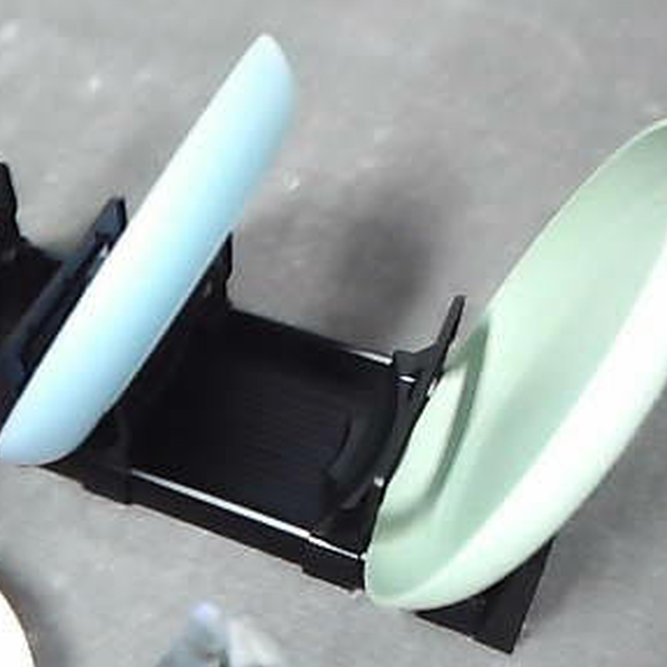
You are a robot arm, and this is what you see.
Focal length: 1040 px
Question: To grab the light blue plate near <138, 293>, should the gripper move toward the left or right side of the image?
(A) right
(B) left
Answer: B

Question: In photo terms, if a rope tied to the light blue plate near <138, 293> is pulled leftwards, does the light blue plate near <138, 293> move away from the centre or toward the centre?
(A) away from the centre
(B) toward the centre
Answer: A

